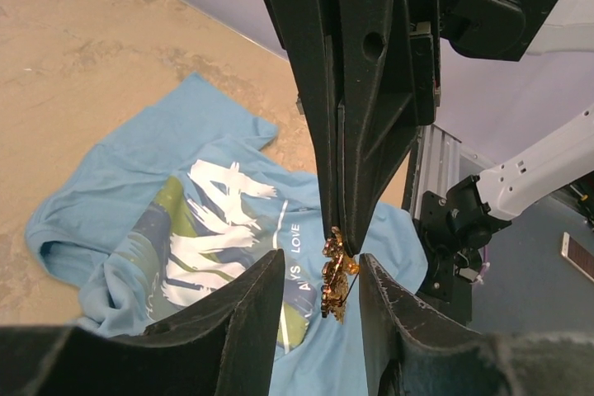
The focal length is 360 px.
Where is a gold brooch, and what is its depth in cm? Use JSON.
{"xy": [337, 279], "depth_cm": 13.5}
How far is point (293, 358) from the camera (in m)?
0.390
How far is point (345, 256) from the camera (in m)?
0.141
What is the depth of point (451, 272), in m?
0.578
